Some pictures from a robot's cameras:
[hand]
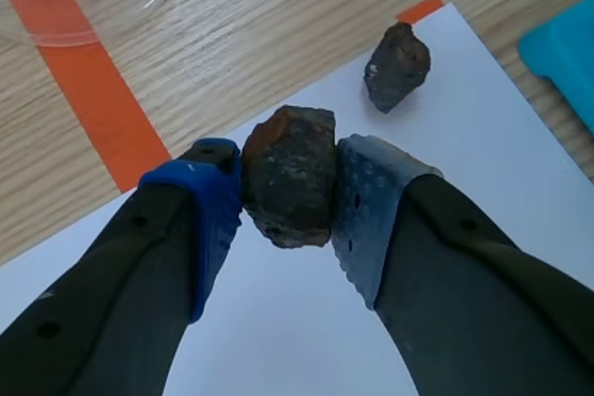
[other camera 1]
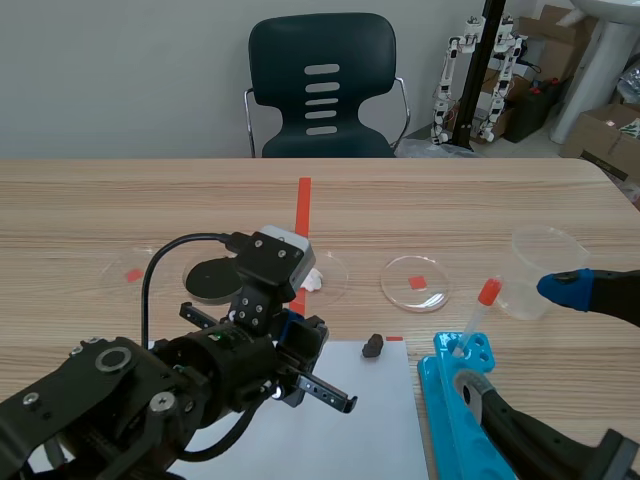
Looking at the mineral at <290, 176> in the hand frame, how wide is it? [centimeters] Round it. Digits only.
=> 2
